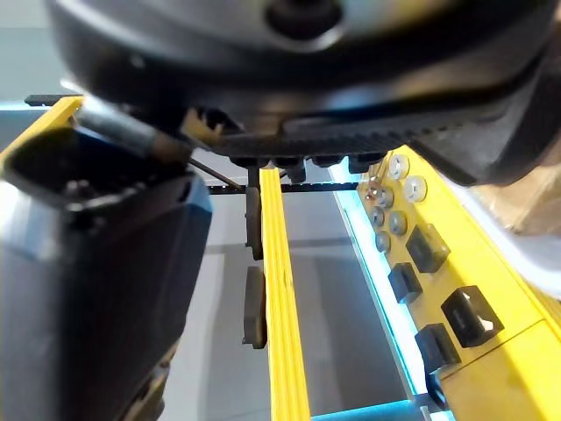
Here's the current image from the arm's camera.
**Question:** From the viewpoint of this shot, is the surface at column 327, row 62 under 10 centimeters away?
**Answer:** yep

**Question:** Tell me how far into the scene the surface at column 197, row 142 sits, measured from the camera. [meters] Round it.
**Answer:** about 0.06 meters

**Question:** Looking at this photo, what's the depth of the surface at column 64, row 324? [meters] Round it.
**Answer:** about 0.05 meters

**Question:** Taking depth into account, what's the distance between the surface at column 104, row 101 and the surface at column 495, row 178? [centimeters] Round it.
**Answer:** about 10 centimeters

